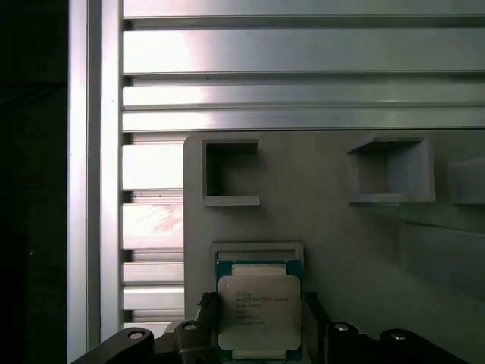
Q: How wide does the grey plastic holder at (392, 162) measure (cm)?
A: 4.8 centimeters wide.
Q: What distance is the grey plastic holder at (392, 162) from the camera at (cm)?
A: Its depth is about 19.0 centimeters.
